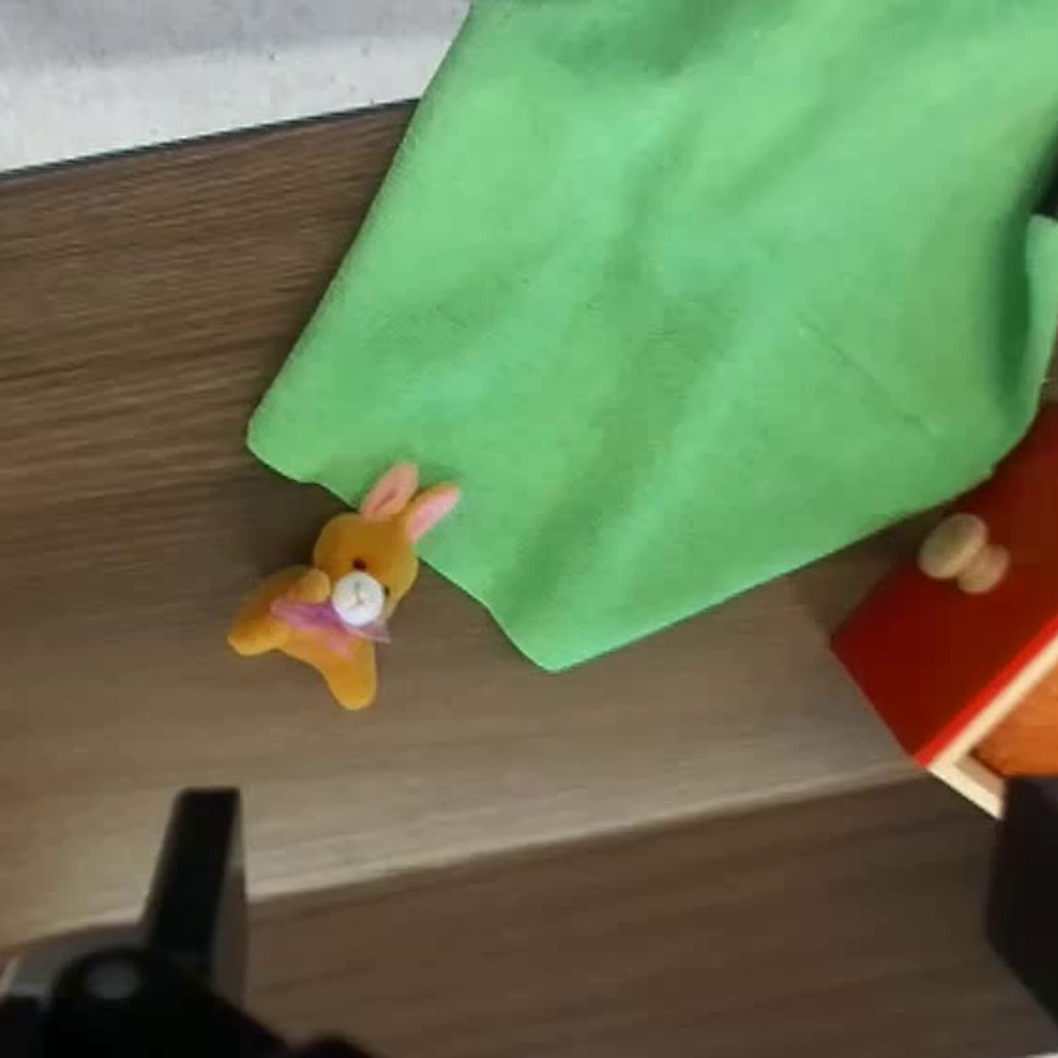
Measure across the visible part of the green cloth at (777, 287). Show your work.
Physical size ≈ 21.6 cm
Opposite edges: (421, 99), (1030, 422)
Apparent size = sqrt((1030 - 421)^2 + (422 - 99)^2) = 689 px
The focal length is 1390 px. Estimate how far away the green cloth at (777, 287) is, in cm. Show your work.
Depth = focal length * physical size / apparent size = 1390 * 21.6 / 689 = 43.6 cm
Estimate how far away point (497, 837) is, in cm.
54.9
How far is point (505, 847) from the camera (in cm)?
55.2
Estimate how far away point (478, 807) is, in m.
0.542
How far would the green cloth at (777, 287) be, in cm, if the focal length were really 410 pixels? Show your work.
Depth = focal length * physical size / apparent size = 410 * 21.6 / 689 = 12.9 cm
